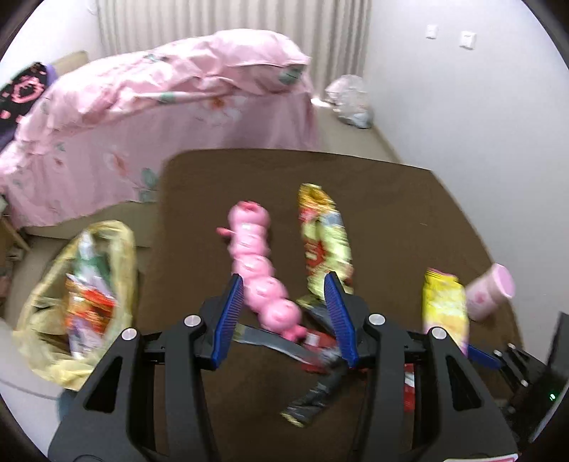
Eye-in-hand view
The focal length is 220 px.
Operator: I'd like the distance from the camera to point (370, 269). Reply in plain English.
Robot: It's roughly 229mm from the lens.
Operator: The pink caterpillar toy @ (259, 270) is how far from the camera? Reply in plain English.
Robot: Looks like 186mm.
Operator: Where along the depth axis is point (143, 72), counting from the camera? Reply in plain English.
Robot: The camera is 341mm from point (143, 72).
